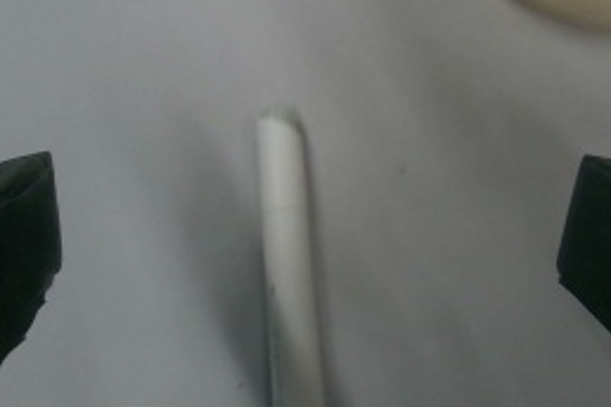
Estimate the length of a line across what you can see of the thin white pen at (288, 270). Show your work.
True span ≈ 1.2 cm
Endpoints: (267, 272), (314, 268)
Span in the image = √((314 - 267)² + (272 - 268)²) = 47 px
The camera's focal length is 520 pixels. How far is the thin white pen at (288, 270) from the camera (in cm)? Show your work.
Distance = focal length · true span / span in the image = 520 · 1.2 / 47 = 13.3 cm
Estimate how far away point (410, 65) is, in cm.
15.3
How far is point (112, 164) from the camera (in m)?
0.15
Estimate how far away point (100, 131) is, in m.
0.16
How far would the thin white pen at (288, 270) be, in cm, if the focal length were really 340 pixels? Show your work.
Distance = focal length · true span / span in the image = 340 · 1.2 / 47 = 8.7 cm
